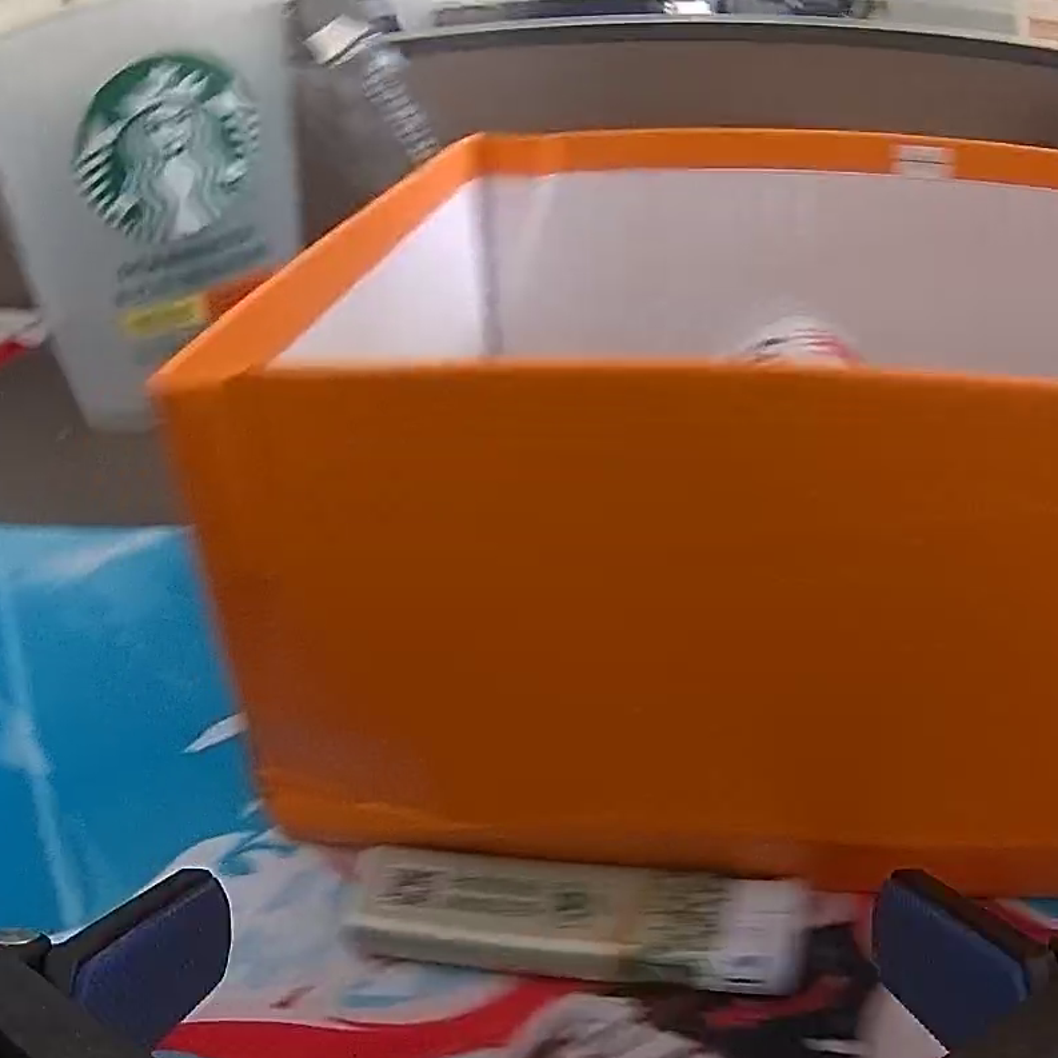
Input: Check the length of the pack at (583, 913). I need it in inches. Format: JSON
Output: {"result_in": 3.3}
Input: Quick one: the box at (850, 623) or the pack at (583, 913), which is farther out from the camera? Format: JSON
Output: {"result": "pack"}
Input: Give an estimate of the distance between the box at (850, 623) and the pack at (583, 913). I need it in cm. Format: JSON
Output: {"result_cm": 7.2}
